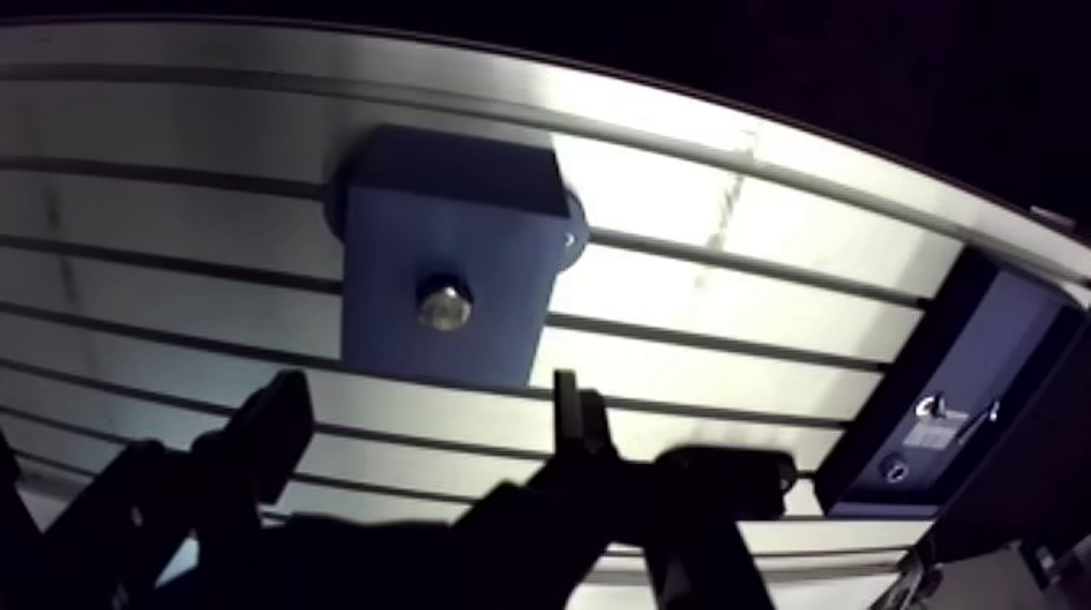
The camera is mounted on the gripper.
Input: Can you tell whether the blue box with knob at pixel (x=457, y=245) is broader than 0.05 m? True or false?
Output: true
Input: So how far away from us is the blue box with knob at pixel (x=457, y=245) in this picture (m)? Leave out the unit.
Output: 0.208
